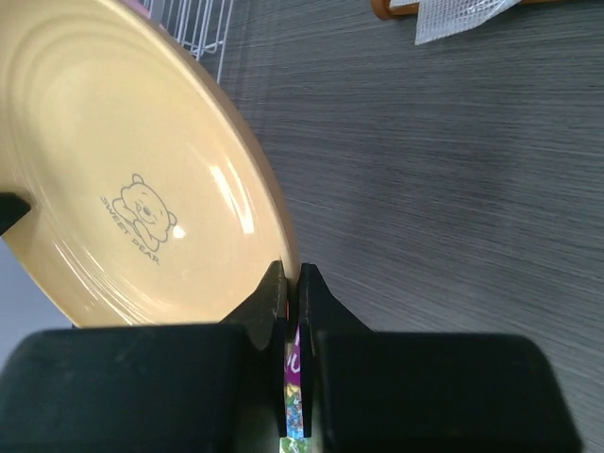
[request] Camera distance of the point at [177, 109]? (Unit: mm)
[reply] It's about 134 millimeters away.
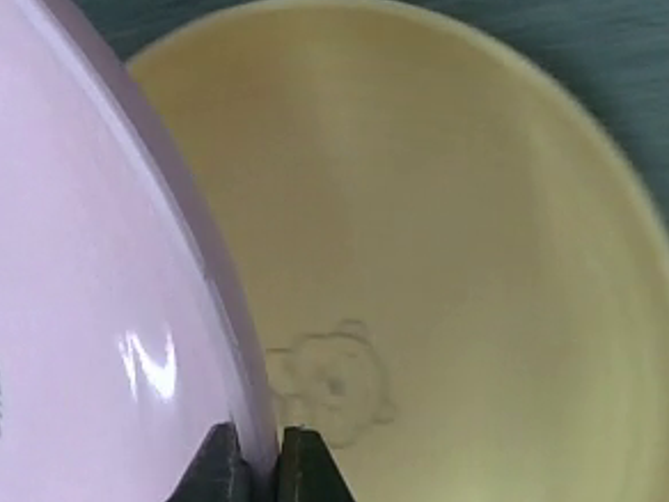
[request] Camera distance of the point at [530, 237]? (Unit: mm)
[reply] It's about 212 millimeters away.
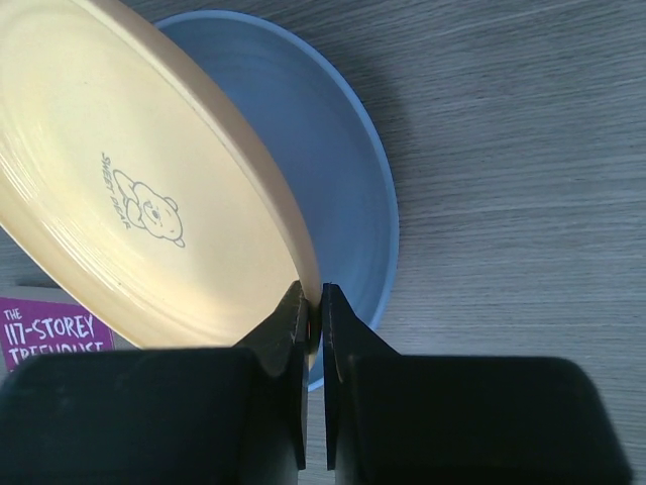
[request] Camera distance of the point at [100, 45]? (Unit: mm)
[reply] It's about 118 millimeters away.
